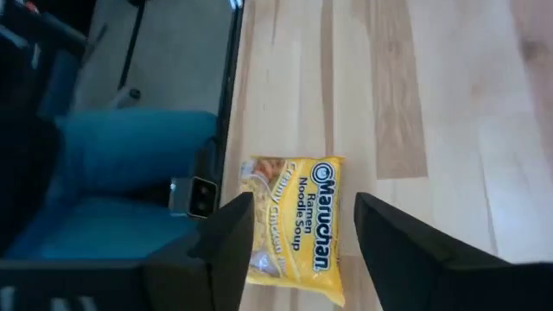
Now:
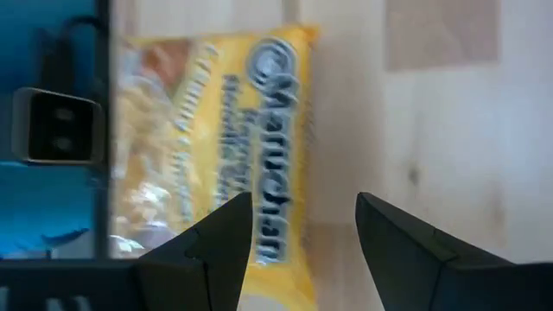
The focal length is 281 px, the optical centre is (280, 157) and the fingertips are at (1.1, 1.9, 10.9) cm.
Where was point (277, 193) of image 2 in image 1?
[325, 233]
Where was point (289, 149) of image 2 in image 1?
[331, 213]
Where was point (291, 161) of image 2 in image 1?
[333, 219]
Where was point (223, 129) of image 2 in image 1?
[299, 202]
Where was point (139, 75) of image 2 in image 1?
[254, 174]
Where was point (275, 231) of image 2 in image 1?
[323, 253]
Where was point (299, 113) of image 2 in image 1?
[336, 196]
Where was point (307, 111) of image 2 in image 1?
[339, 196]
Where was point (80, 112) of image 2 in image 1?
[210, 190]
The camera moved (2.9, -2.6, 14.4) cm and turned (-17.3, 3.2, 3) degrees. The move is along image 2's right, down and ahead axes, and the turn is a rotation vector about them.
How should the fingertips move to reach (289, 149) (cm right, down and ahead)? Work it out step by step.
Match in image 1: (331, 213)
Lens distortion: small
Corrected for the turn = (331, 213) rotated by (17.3, -3.2, -3) degrees = (315, 125)
Parallax in x = 315 − 289 = 26 px
Pixels from centre = 315 − 280 = 35 px
Depth = (focal length × move right − pixels from centre × move ahead) / parallax = (281 × 2.9 − 35 × 14.4) / 26 = (814.9 − 504) / 26 = 310.9 / 26 = 12.0 cm
Right of the camera = (x − centre x) × depth / focal length = (289 − 280) × 12.0 / 281 = 0.4 cm
Down from the camera = (y − centre y) × depth / focal length = (149 − 157) × 12.0 / 281 = -0.3 cm
From the fingertips = (right, down, depth) − fingertips = (0.4, -0.3, 12.0) − (1.1, 1.9, 10.9) = (-0.7, -2.2, 1.1) cm
Between the fingers? no
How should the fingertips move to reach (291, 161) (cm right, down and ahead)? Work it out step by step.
Match in image 1: (333, 219)
Lens distortion: small
Corrected for the turn = (333, 219) rotated by (17.3, -3.2, -3) degrees = (317, 131)
Parallax in y = 131 − 161 = -30 px
Pixels from centre = 131 − 157 = -26 px
Depth = (focal length × move down − pixels from centre × move ahead) / parallax = (281 × (-2.6) − (-26) × 14.4) / (-30) = (-730.6 − (-374.4)) / (-30) = -356.2 / (-30) = 11.9 cm
Right of the camera = (x − centre x) × depth / focal length = (291 − 280) × 11.9 / 281 = 0.5 cm
Down from the camera = (y − centre y) × depth / focal length = (161 − 157) × 11.9 / 281 = 0.2 cm
From the fingertips = (right, down, depth) − fingertips = (0.5, 0.2, 11.9) − (1.1, 1.9, 10.9) = (-0.6, -1.7, 1.0) cm
Between the fingers? maybe
